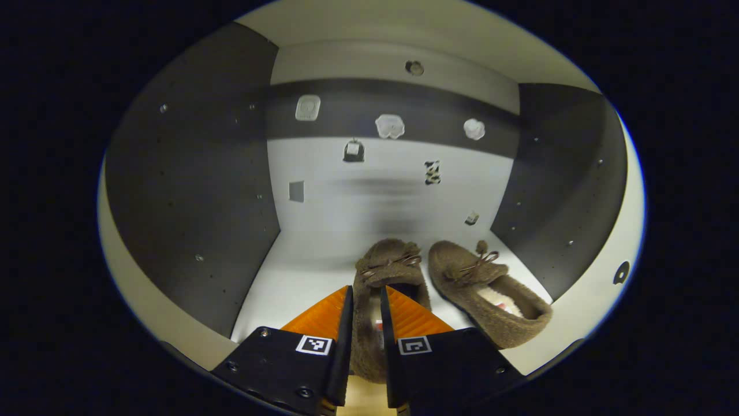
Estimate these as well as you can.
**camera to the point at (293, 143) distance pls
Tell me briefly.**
Depth: 28.1 cm.

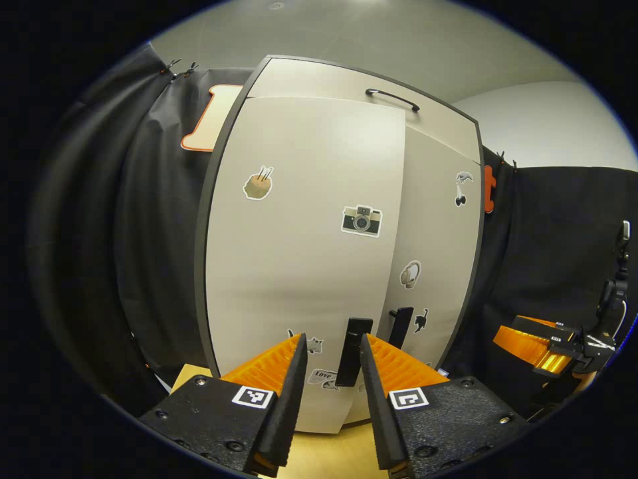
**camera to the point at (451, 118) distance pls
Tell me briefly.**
Depth: 36.2 cm.

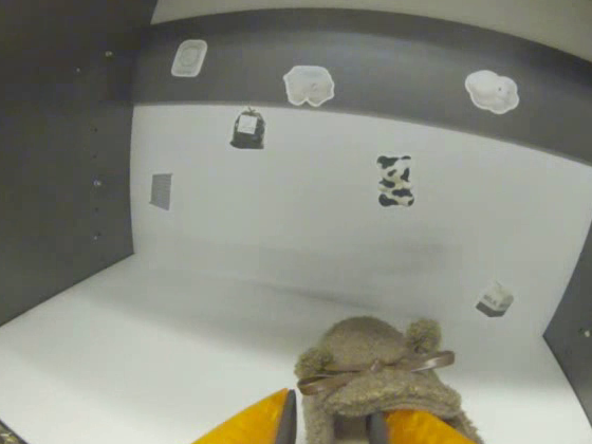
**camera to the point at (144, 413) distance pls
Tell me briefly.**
Depth: 17.1 cm.

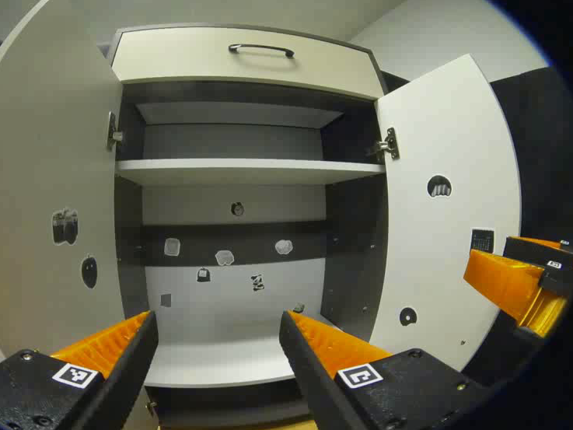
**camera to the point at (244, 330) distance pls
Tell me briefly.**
Depth: 60.8 cm.

